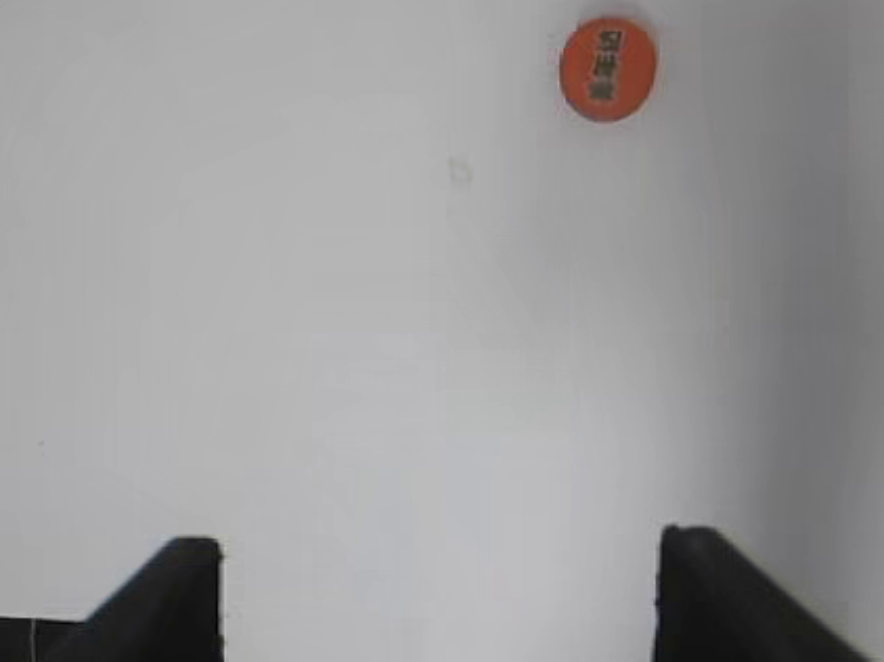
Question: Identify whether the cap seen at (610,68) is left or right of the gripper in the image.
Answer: Pretty sure it's right.

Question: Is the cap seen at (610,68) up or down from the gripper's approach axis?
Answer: The gripper should go up.

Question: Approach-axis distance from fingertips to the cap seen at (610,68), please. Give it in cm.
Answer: Looks like 22.5 cm.

